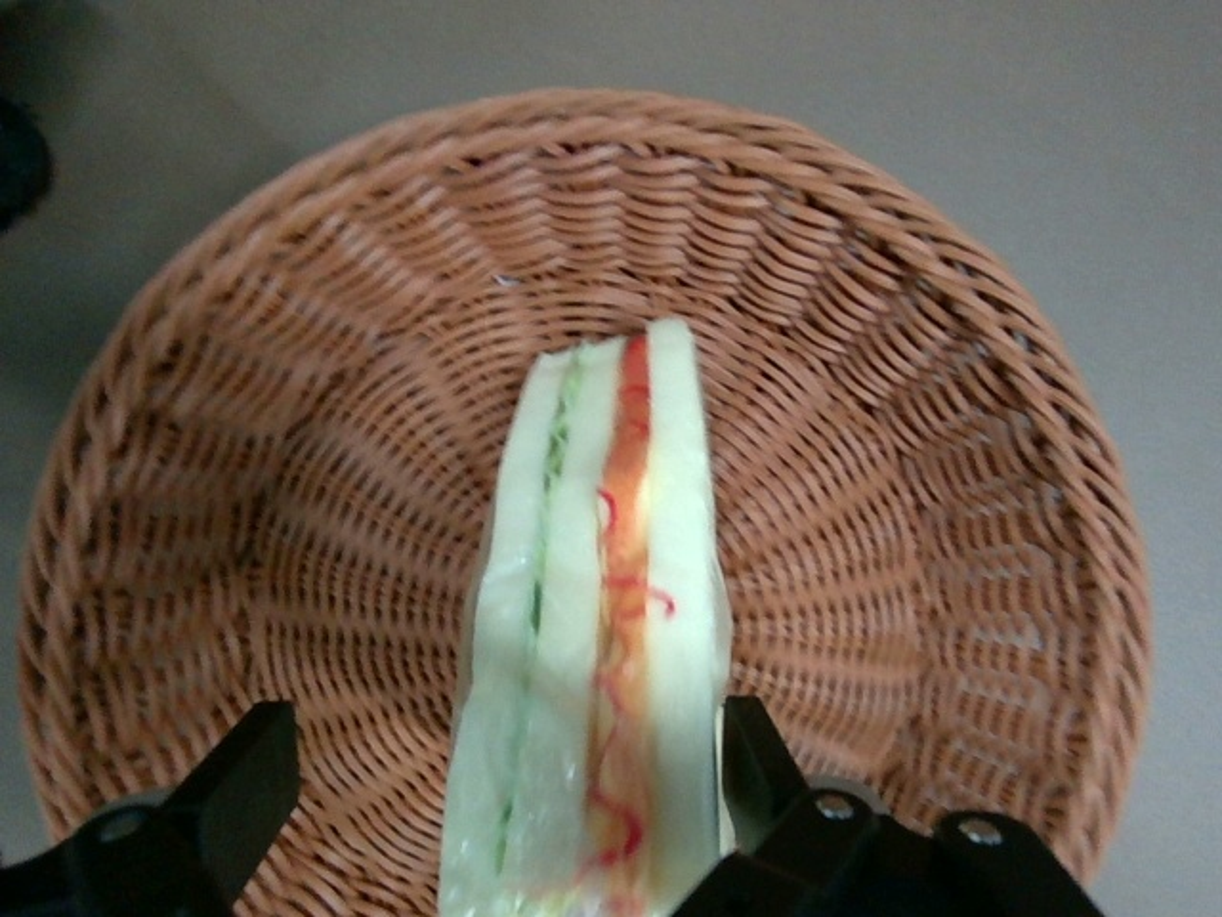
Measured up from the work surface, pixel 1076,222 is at 0 centimeters.
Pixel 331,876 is 2 centimeters above the work surface.
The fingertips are 9 centimeters off the work surface.
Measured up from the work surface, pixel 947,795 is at 3 centimeters.
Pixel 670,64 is 0 centimeters above the work surface.
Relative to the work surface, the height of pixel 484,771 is 8 centimeters.
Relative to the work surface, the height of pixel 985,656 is 3 centimeters.
